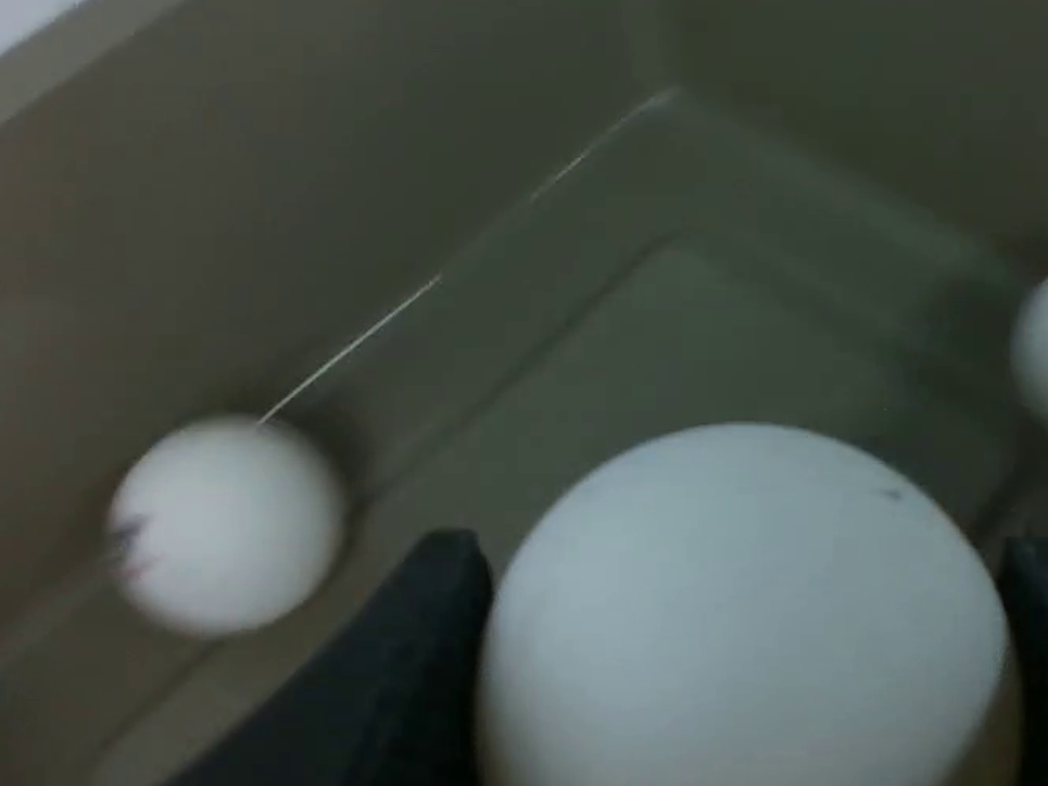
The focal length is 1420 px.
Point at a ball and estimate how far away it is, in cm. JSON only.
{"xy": [226, 505], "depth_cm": 25.8}
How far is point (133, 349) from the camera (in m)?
0.279
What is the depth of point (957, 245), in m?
0.326
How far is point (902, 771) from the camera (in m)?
0.091
